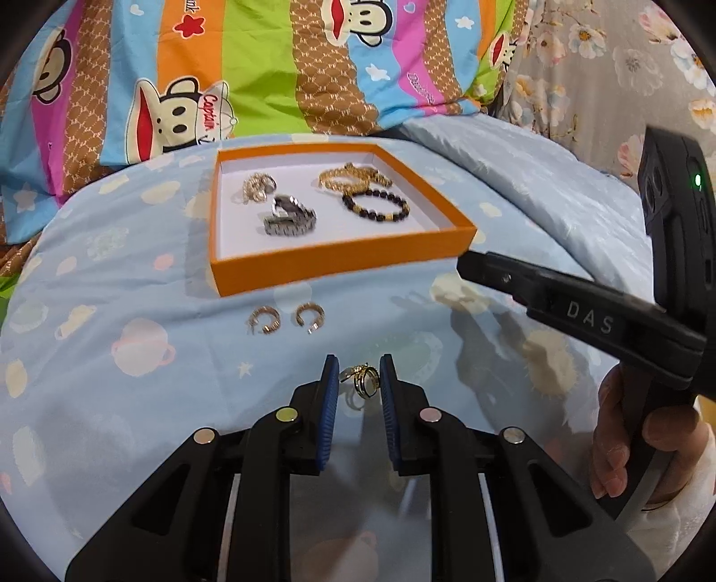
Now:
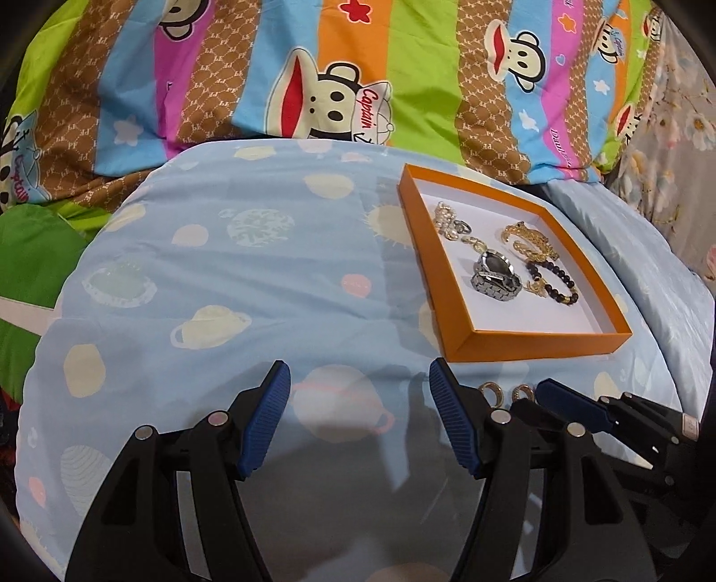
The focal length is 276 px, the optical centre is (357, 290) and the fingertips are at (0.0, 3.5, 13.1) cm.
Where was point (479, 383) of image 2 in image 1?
[252, 310]
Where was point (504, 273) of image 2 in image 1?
[296, 212]
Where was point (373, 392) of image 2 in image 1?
[162, 334]
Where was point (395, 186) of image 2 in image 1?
[213, 174]
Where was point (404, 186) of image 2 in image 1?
[215, 171]
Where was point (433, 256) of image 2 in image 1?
[213, 219]
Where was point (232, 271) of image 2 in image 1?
[88, 280]
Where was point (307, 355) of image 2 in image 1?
[120, 319]
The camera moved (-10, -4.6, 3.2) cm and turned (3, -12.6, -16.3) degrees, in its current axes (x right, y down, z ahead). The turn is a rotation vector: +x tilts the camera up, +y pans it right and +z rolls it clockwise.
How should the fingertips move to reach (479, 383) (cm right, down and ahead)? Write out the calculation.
Same point in image 1: (252, 310)
Lens distortion: too large to triangulate
Estimated depth ~ 14.2 cm
Right of the camera ~ 7.0 cm
Down from the camera ~ 5.4 cm
Offset = (right, down, depth) - fingertips = (7.0, 5.4, 14.2) - (0.0, 3.5, 13.1) = (7.0, 1.9, 1.1) cm
Would the fingertips close on that exact spot? no
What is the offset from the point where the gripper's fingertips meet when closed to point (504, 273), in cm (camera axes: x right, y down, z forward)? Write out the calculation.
Same point in image 1: (296, 212)
Lens distortion: too large to triangulate
Estimated depth ~ 19.7 cm
Right of the camera ~ 11.6 cm
Down from the camera ~ -1.4 cm
Offset = (right, down, depth) - fingertips = (11.6, -1.4, 19.7) - (0.0, 3.5, 13.1) = (11.6, -4.9, 6.6) cm
Would the fingertips close on that exact spot? no
